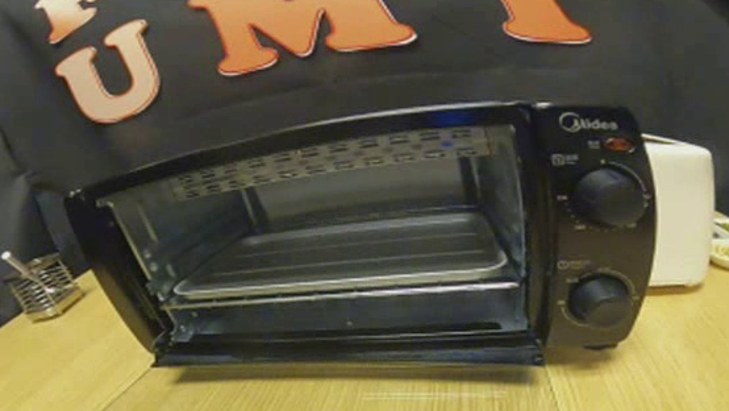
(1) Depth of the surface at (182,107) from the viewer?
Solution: 711 mm
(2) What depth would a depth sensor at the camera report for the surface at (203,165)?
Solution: 208 mm
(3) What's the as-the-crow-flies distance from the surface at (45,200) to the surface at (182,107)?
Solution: 448 mm
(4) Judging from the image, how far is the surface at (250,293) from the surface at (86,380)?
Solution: 208 mm
